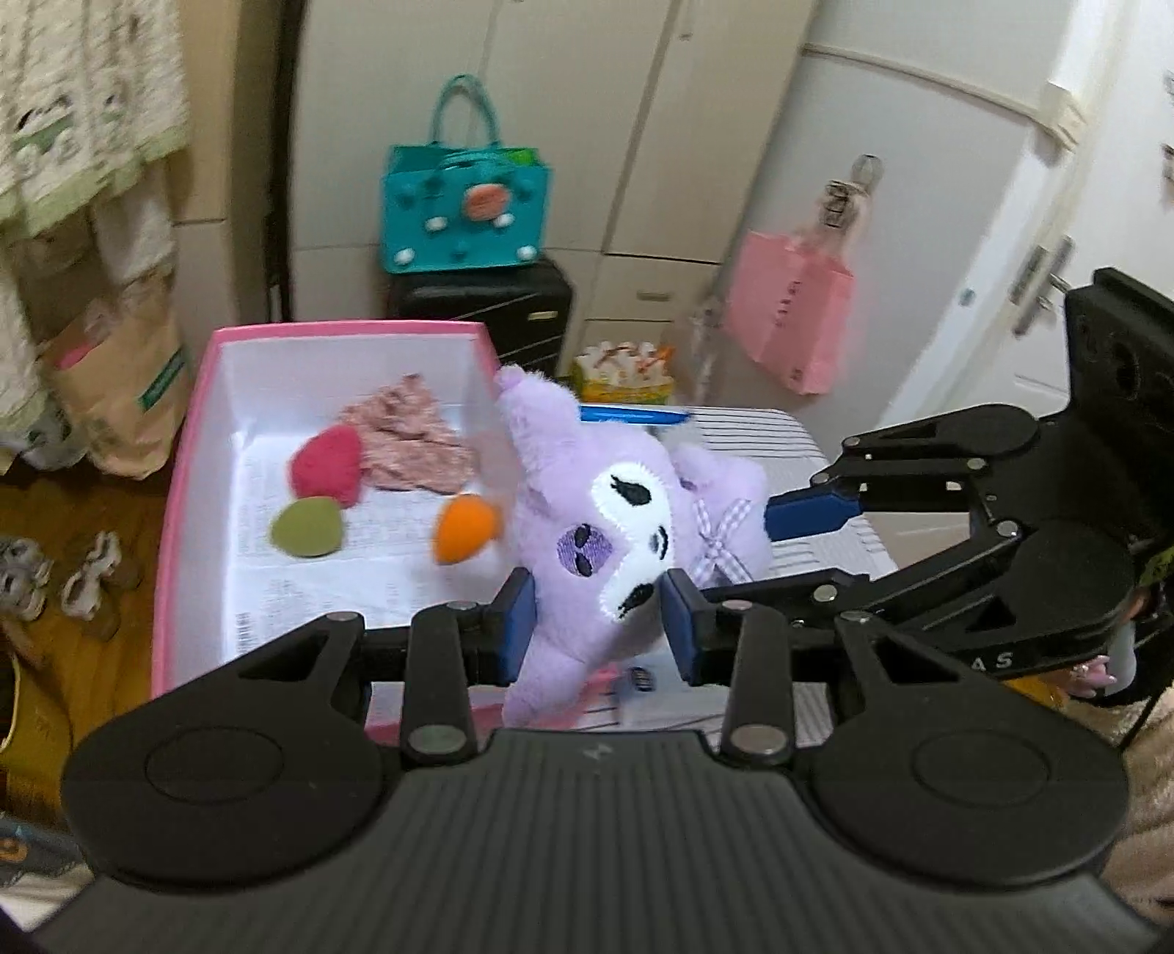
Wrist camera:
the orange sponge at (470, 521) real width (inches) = 2.1
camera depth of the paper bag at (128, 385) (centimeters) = 76.5
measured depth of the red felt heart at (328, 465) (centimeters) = 36.3
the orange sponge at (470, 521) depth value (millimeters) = 373
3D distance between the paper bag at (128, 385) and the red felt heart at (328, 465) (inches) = 32.3
